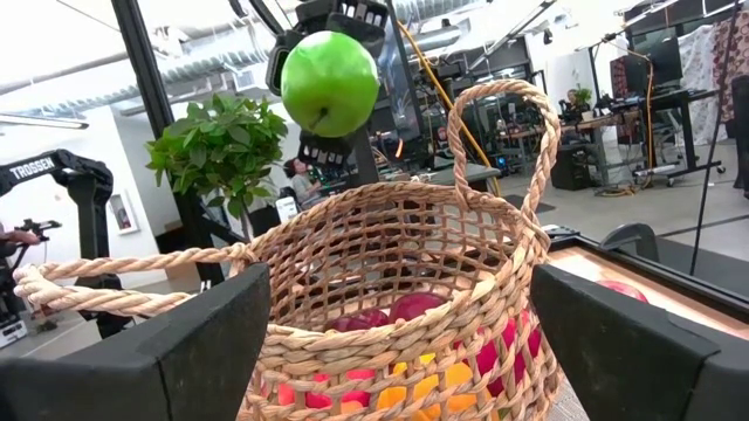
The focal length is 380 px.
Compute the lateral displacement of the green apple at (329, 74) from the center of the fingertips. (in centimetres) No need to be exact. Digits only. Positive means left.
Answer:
5
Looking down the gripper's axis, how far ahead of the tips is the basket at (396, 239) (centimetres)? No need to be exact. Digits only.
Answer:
33
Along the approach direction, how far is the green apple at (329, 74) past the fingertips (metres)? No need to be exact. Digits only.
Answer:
0.24
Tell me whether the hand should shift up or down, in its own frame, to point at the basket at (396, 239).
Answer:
down
